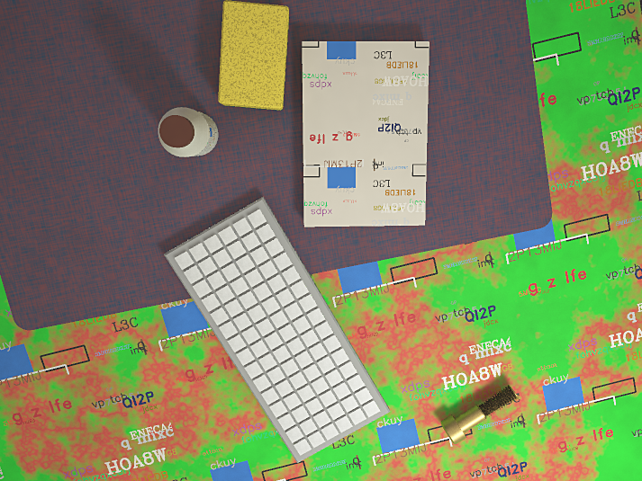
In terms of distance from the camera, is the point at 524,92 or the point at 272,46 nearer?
the point at 272,46

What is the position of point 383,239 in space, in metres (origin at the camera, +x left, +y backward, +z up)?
(-0.073, -0.632, 0.001)

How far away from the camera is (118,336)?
639 mm

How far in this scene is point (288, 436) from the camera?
65.1 cm

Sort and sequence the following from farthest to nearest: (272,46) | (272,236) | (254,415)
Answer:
(254,415), (272,236), (272,46)

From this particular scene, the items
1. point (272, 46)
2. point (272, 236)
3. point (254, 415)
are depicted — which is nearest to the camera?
point (272, 46)

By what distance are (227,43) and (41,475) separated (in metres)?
0.559

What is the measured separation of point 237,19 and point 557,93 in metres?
0.367

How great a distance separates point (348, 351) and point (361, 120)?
269mm

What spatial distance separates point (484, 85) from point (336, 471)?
1.639ft

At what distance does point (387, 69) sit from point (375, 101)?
1.41 inches

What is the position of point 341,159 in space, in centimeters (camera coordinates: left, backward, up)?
(-2.3, -59.4, 9.0)

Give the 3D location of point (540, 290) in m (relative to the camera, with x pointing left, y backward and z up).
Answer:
(-0.265, -0.653, -0.061)

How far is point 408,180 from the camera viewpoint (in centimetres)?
60.1

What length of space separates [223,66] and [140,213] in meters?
0.193

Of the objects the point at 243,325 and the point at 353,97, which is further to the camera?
the point at 243,325

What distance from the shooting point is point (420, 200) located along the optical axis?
606mm

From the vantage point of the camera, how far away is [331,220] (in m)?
0.605

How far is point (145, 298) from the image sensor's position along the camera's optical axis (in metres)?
0.631

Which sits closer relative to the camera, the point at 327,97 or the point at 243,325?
the point at 327,97

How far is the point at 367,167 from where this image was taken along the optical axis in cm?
59.7

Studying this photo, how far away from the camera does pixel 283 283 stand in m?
0.618

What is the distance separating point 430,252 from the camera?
638 mm
